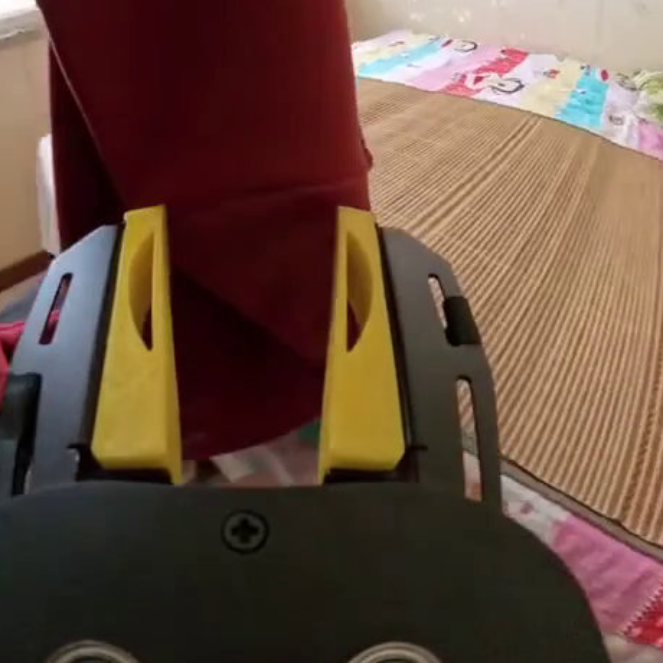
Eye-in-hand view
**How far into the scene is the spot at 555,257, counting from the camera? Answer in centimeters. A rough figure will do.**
49 cm

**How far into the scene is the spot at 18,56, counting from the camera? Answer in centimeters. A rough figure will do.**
84 cm

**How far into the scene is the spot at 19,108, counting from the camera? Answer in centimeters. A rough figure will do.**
95 cm

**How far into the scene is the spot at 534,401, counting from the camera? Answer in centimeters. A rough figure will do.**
36 cm

